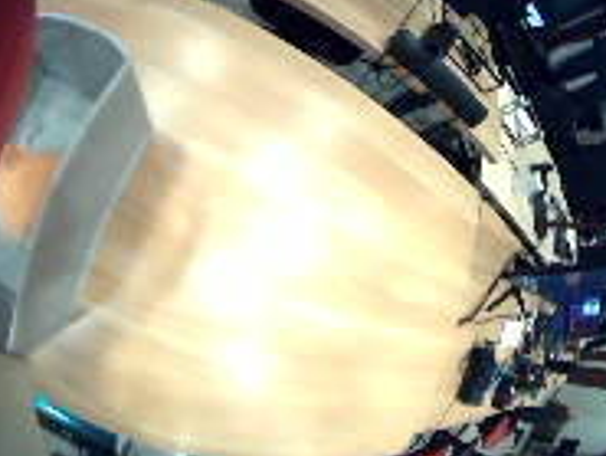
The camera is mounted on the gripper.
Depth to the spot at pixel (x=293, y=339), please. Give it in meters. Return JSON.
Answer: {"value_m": 0.382}
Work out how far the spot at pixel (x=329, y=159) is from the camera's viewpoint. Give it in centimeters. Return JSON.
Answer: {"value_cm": 41.9}
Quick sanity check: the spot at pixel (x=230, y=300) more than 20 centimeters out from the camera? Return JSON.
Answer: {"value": true}
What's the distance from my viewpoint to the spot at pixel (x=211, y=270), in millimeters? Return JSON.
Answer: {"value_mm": 337}
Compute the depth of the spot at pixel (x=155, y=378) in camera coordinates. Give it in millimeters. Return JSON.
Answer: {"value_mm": 297}
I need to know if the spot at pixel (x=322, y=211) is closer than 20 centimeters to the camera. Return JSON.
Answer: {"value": false}
